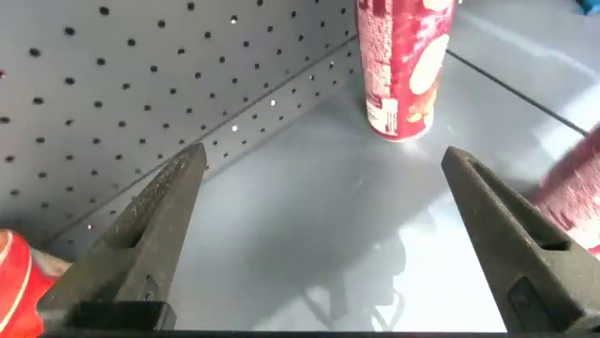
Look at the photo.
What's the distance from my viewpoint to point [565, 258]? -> about 0.074m
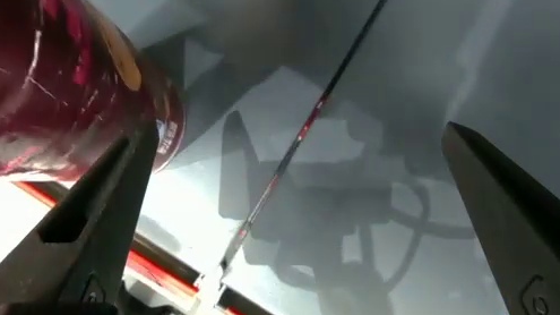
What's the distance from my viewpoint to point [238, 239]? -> about 0.206m
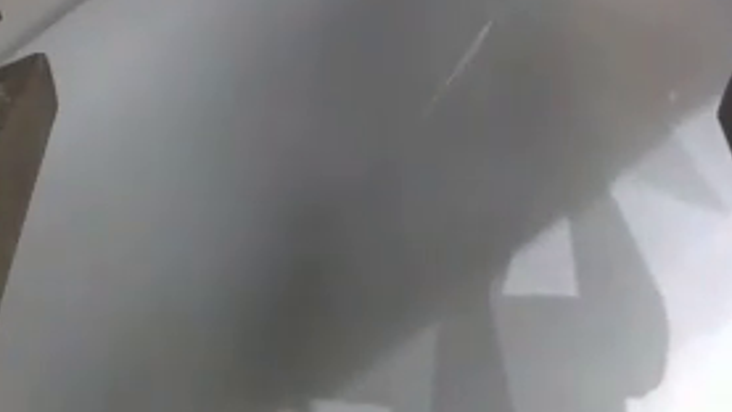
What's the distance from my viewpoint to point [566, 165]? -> about 0.248m
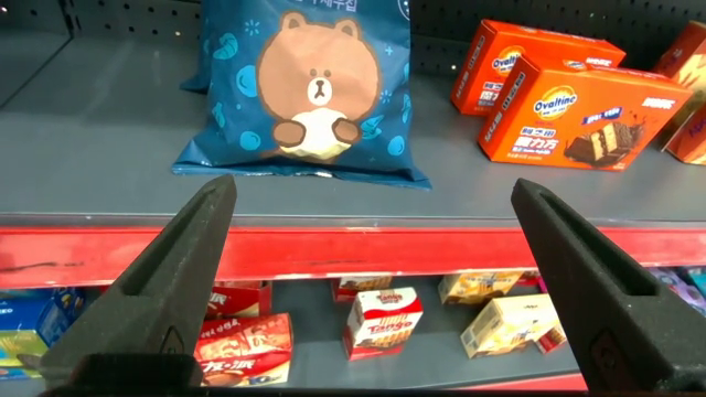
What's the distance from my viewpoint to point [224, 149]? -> about 0.273m
